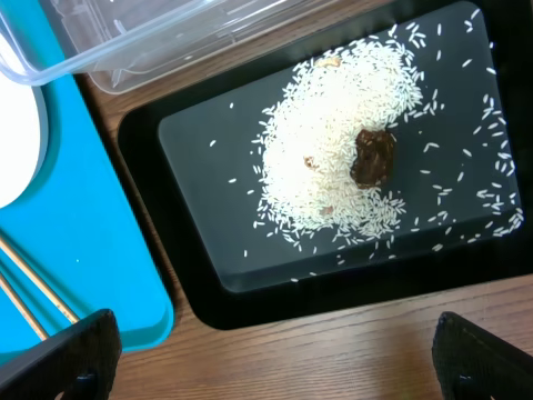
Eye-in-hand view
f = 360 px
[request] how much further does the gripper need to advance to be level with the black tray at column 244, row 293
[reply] 0.187 m
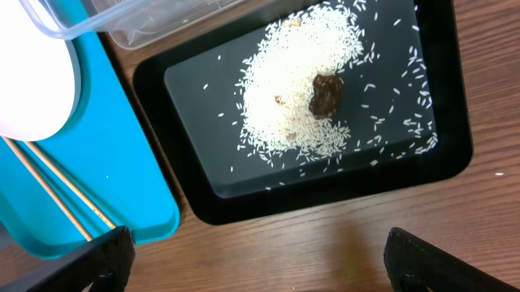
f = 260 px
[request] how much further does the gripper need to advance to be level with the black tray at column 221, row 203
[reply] 0.191 m
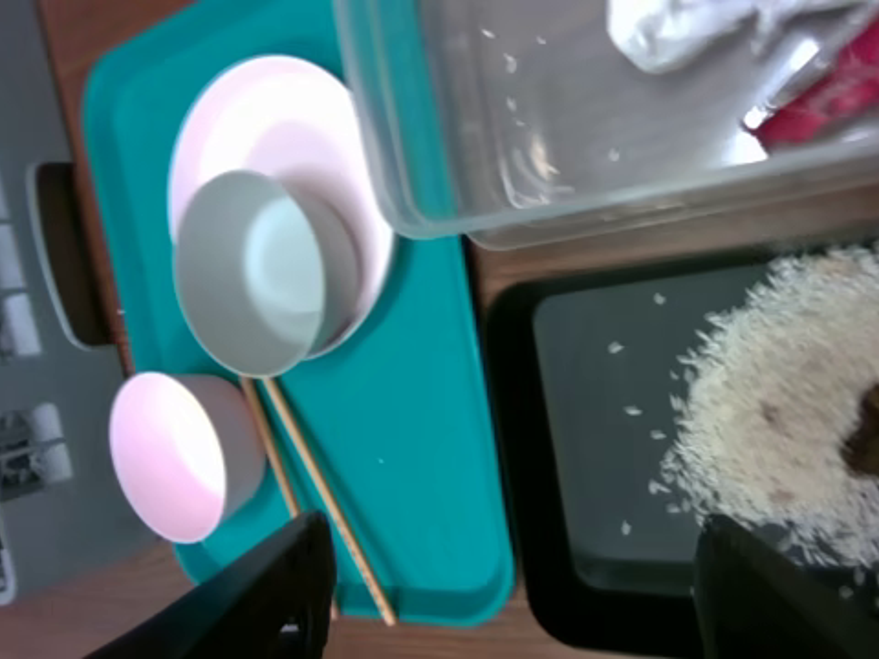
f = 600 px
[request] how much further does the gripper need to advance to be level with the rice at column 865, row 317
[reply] 0.164 m
